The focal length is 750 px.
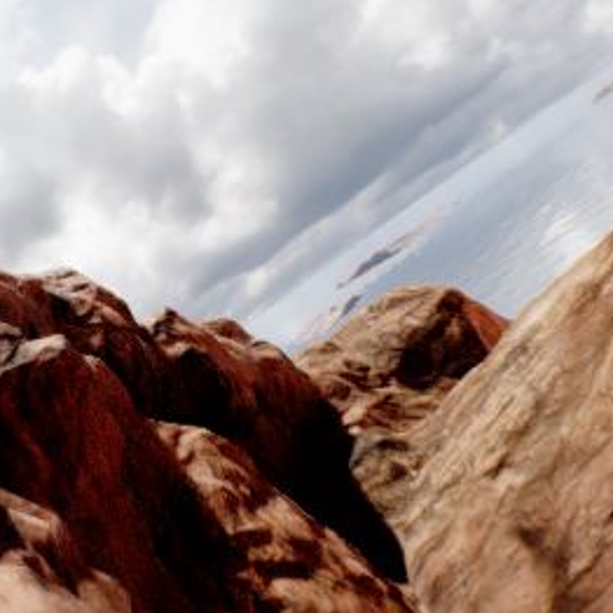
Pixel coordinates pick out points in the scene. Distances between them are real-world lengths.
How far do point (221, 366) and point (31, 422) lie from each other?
11178mm

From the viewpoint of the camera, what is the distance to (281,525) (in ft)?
41.9

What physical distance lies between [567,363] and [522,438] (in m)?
1.61

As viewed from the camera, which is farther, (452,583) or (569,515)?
(452,583)

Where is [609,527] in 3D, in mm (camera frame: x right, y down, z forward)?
(3698, 2834, 10175)

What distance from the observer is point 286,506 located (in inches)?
541

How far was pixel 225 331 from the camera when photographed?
28.6 meters

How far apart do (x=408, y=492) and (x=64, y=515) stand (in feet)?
37.8

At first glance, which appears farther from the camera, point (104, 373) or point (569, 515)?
point (104, 373)

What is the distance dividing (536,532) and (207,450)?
6.03m

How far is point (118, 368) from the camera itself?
57.8 ft

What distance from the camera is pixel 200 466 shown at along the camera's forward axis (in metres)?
13.9

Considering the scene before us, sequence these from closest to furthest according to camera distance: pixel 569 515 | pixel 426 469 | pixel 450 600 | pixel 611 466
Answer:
pixel 611 466 → pixel 569 515 → pixel 450 600 → pixel 426 469

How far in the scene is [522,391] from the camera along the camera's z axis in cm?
1573

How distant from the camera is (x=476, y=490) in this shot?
14937mm

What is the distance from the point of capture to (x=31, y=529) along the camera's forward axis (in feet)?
16.2

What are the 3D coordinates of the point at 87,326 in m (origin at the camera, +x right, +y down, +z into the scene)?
(-5.59, 0.54, 18.14)

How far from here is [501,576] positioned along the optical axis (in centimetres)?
1241

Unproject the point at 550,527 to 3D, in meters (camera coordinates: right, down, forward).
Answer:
(3.52, 3.35, 11.90)

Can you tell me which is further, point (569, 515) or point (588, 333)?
point (588, 333)

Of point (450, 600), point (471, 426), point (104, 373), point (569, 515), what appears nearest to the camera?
point (569, 515)

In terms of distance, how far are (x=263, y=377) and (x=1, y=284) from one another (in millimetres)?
10335

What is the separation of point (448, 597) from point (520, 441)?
3.16m
